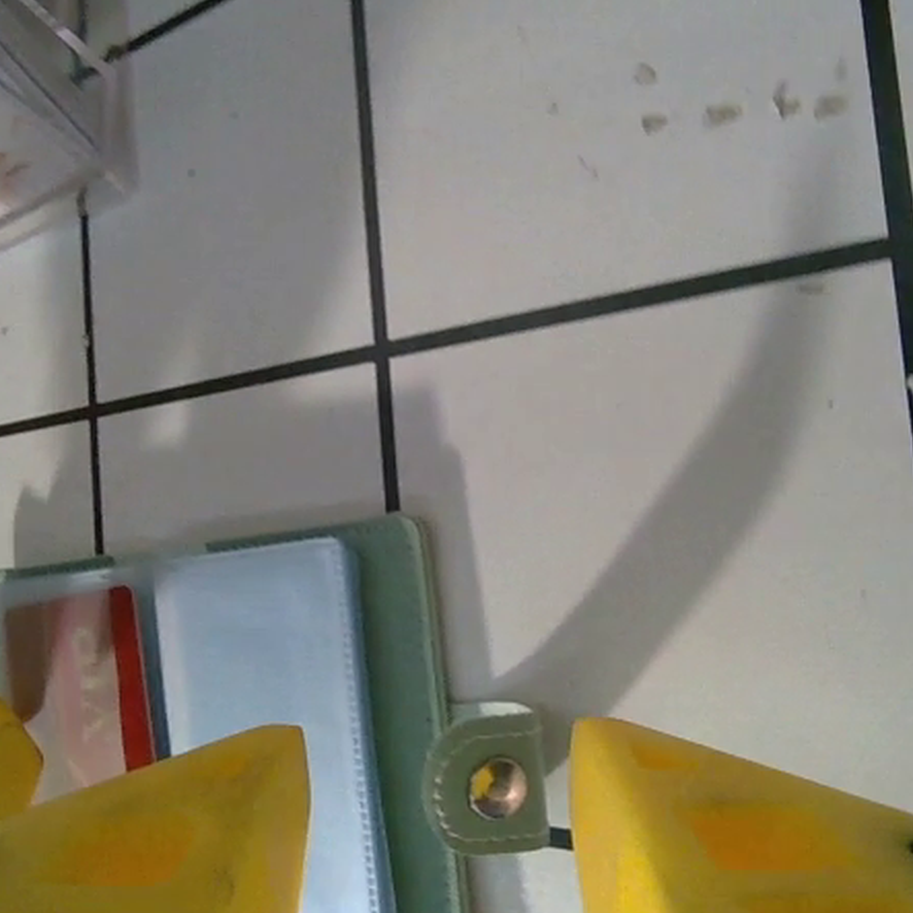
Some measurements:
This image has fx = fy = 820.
Q1. Please report the left/right offset of the red VIP card from the gripper.
(1) left 9.4 cm (2) right 9.4 cm
A1. (1) left 9.4 cm

Q2. How much does the wrist need to advance for the fingertips to be even with the red VIP card?
(1) 22.5 cm (2) 10.2 cm
A2. (2) 10.2 cm

